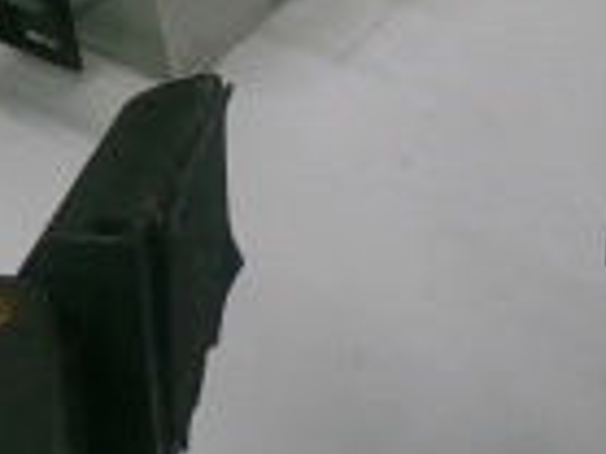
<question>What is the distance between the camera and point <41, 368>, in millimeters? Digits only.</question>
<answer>67</answer>
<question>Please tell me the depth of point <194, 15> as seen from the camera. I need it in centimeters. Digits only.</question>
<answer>20.9</answer>
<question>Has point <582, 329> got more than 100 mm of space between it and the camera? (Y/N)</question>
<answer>Y</answer>
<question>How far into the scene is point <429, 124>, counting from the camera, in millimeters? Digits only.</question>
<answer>202</answer>
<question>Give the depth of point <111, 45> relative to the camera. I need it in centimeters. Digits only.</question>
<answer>22.0</answer>
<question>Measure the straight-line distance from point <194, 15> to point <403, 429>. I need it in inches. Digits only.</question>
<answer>4.1</answer>
